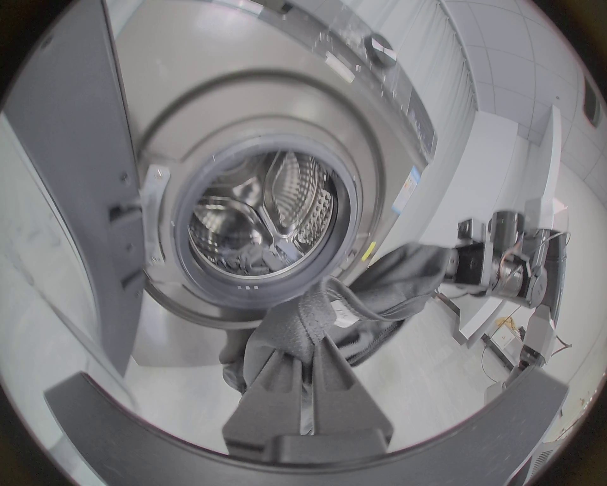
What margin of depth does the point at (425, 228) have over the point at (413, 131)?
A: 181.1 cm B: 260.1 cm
A
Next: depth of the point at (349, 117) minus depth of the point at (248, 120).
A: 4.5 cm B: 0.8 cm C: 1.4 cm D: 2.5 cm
A
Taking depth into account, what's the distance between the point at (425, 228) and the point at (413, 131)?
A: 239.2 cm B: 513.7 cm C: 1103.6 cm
A
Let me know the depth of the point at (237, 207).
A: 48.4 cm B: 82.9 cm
A
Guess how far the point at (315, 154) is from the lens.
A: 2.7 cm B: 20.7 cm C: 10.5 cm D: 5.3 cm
B
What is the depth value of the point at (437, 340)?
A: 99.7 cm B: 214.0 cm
A
